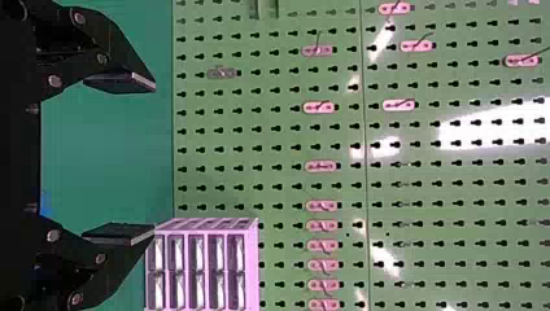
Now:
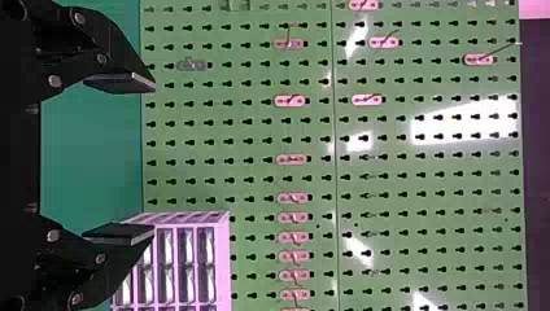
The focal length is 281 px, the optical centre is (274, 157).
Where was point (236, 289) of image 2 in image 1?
[264, 297]
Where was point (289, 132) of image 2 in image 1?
[318, 139]
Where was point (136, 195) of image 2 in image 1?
[168, 200]
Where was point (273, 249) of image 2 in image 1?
[301, 257]
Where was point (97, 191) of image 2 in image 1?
[133, 197]
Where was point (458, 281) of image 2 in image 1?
[501, 298]
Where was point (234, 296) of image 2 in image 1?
[262, 304]
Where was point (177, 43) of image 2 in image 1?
[207, 52]
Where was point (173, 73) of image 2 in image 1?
[203, 81]
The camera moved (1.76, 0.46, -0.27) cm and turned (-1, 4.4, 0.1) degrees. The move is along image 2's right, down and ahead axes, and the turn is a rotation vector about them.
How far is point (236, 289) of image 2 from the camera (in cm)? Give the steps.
Same point in image 1: (264, 297)
Lens distortion: small
Without the rotation = (264, 297) rotated by (1, -4.4, -0.1) degrees = (243, 292)
Disparity in x = 243 - 236 = 7 px, too small to triangulate
Depth ≈ 71.4 cm
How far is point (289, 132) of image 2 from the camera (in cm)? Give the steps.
Same point in image 1: (318, 139)
Lens distortion: small
Without the rotation = (318, 139) rotated by (1, -4.4, -0.1) degrees = (296, 134)
Disparity in x = 296 - 289 = 7 px, too small to triangulate
Depth ≈ 71.9 cm
